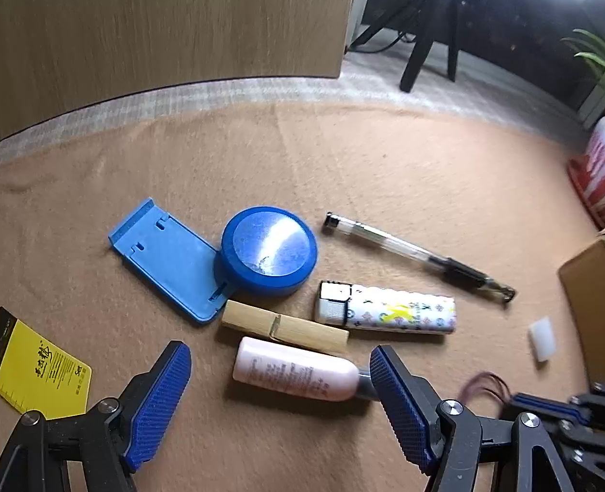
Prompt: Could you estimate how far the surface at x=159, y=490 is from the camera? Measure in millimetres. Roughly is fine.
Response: 91 millimeters

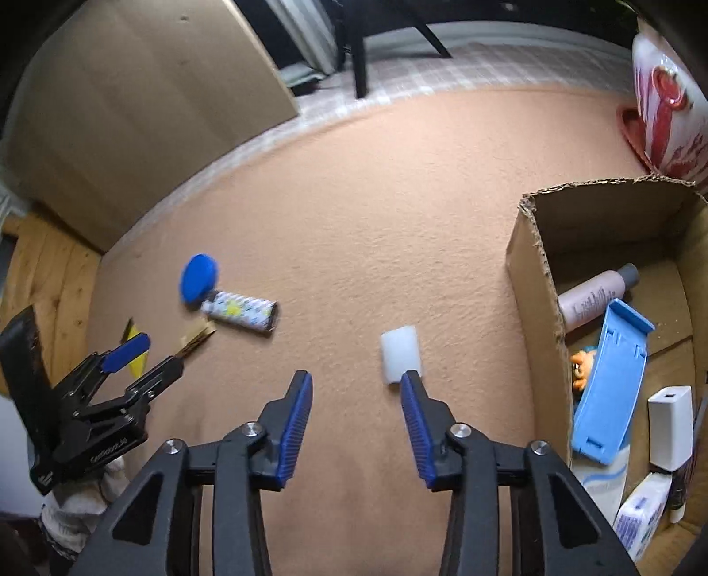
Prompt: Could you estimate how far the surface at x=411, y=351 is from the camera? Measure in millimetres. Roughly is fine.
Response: 149 millimeters

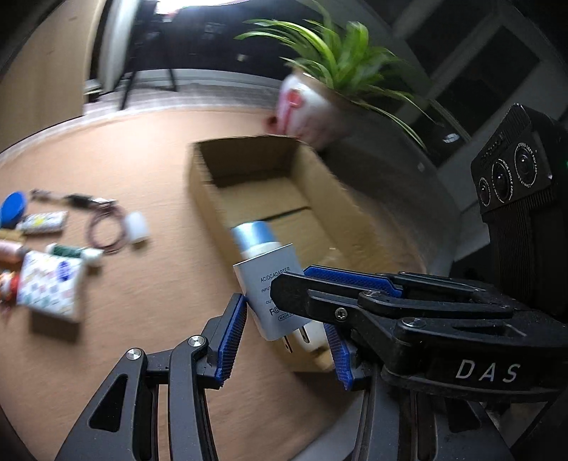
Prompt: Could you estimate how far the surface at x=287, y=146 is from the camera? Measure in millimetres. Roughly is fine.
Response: 303 millimeters

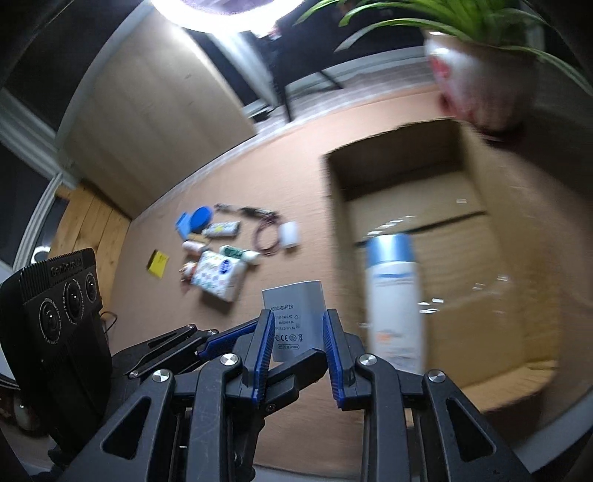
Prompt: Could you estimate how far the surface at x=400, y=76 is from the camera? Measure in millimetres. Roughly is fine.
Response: 333 millimeters

